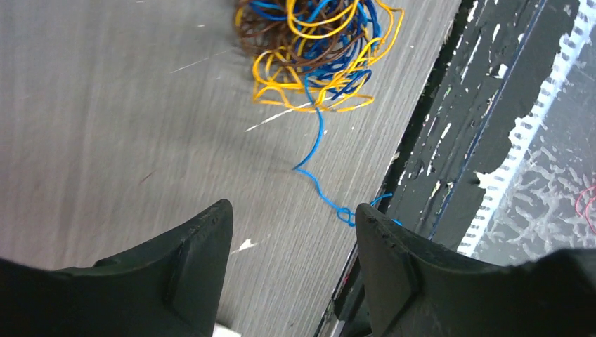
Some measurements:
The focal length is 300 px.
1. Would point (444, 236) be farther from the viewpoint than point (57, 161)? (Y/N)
Y.
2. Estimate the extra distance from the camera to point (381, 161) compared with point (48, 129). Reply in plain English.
The front-to-back separation from point (48, 129) back to point (381, 161) is 7.3 cm.
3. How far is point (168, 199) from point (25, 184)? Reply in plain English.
Between point (168, 199) and point (25, 184), the distance is 8.7 cm.
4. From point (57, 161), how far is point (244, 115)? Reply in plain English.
Taking depth into account, point (57, 161) and point (244, 115) are 12.4 cm apart.
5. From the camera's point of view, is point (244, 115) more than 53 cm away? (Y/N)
N.
